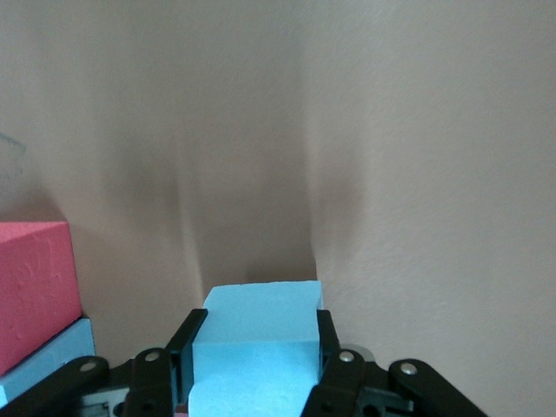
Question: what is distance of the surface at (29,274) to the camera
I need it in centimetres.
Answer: roughly 17.3 centimetres

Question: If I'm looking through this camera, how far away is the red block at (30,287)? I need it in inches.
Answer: roughly 6.8 inches

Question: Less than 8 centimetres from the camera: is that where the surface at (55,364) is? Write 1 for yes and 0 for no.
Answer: 0

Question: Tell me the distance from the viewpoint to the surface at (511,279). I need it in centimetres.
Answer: roughly 18.5 centimetres

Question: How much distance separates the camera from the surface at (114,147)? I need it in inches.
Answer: roughly 7.5 inches

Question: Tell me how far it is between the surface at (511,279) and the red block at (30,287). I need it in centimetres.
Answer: roughly 25.7 centimetres

